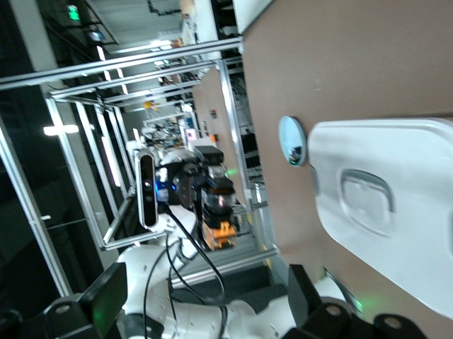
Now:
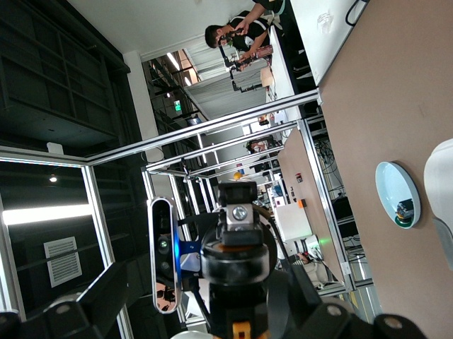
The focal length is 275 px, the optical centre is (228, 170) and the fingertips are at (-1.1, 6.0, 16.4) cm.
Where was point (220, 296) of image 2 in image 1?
[214, 211]
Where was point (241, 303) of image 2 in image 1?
[224, 214]
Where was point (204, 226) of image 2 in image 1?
[172, 171]
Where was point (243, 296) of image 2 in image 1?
[225, 211]
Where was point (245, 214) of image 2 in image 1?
[220, 172]
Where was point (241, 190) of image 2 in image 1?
[215, 157]
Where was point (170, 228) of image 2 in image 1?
[151, 174]
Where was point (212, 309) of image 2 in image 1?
[208, 217]
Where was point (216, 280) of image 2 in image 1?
[211, 204]
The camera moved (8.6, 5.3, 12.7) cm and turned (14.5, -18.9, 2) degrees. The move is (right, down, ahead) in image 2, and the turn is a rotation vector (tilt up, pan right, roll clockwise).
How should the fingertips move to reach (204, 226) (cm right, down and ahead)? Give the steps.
In image 1: (172, 171)
Lens distortion: small
Without the rotation = (172, 171) rotated by (-14.5, 18.9, -2) degrees = (265, 243)
Disparity in x = 265 - 204 = 61 px
Pixels from centre = 265 - 228 = 37 px
Depth = (focal length · move right - pixels from centre · move ahead) / disparity = (275 · 8.6 - 37 · 12.7) / 61 = (2365 - 469.9) / 61 = 1895.1 / 61 = 31.1 cm
Right of the camera = (x - centre x) · depth / focal length = (204 - 228) · 31.1 / 275 = -2.7 cm
Down from the camera = (y - centre y) · depth / focal length = (226 - 170) · 31.1 / 275 = 6.3 cm
From the fingertips = (right, down, depth) - fingertips = (-2.7, 6.3, 31.1) - (-1.1, 6.0, 16.4) = (-1.6, 0.3, 14.7) cm
Would the fingertips close on that exact spot? no
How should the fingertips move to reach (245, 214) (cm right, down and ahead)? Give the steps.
In image 1: (220, 172)
Lens distortion: small
Without the rotation = (220, 172) rotated by (-14.5, 18.9, -2) degrees = (317, 244)
Disparity in x = 317 - 245 = 72 px
Pixels from centre = 317 - 228 = 89 px
Depth = (focal length · move right - pixels from centre · move ahead) / disparity = (275 · 8.6 - 89 · 12.7) / 72 = (2365 - 1130.3) / 72 = 1234.7 / 72 = 17.1 cm
Right of the camera = (x - centre x) · depth / focal length = (245 - 228) · 17.1 / 275 = 1.1 cm
Down from the camera = (y - centre y) · depth / focal length = (214 - 170) · 17.1 / 275 = 2.7 cm
From the fingertips = (right, down, depth) - fingertips = (1.1, 2.7, 17.1) - (-1.1, 6.0, 16.4) = (2.2, -3.3, 0.7) cm
Would the fingertips close on that exact spot? no
